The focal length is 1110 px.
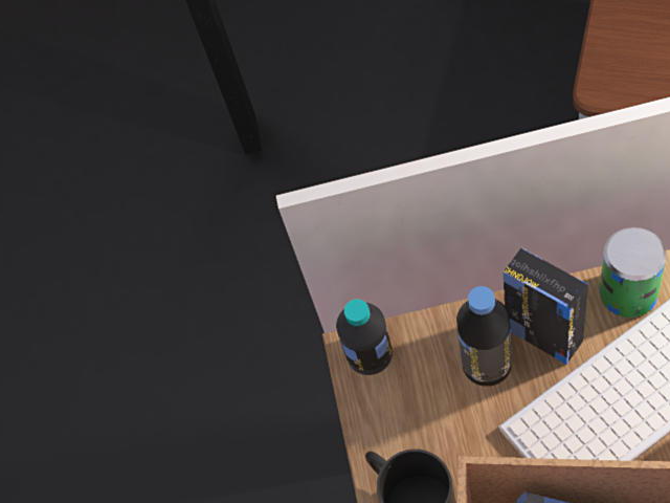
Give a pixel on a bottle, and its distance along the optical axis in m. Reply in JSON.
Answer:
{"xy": [364, 337], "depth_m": 1.365}

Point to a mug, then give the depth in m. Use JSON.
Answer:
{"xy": [411, 478], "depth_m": 1.364}

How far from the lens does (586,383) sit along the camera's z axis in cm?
137.7

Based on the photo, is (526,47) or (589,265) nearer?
(589,265)

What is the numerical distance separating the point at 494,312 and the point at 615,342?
8.19 inches

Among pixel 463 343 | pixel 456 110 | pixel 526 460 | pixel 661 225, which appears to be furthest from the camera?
pixel 456 110

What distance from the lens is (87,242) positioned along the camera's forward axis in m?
2.642

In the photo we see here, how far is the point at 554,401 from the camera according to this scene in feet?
4.500

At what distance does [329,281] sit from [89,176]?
1.329m

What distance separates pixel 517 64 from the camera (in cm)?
271.0

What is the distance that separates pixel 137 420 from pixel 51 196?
2.174 ft

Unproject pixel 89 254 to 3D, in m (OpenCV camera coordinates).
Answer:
(-0.583, 0.006, 2.625)

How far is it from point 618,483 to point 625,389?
229mm

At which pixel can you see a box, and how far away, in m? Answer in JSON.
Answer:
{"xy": [545, 305], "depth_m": 1.311}

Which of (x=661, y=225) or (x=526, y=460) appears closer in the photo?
(x=526, y=460)

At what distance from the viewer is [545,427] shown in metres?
1.357

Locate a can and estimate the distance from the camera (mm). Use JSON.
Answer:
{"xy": [631, 271], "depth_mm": 1340}

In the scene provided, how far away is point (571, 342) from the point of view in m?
1.366

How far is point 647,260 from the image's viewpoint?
1.345 meters

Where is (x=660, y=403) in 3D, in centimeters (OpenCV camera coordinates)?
(39.4, 18.5, 135.0)

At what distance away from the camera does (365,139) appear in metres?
2.667
